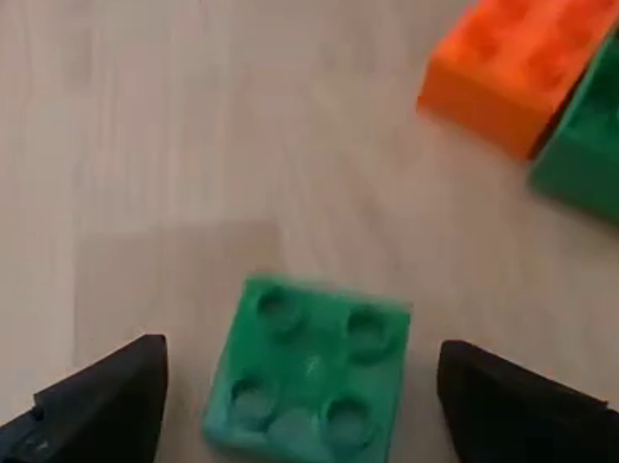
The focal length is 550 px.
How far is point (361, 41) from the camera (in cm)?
15.8
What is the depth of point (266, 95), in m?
0.150
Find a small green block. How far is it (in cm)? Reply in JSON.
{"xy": [308, 381], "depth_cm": 10.1}
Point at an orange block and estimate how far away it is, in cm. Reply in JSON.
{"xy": [531, 46], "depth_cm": 12.6}
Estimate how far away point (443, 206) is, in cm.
13.1
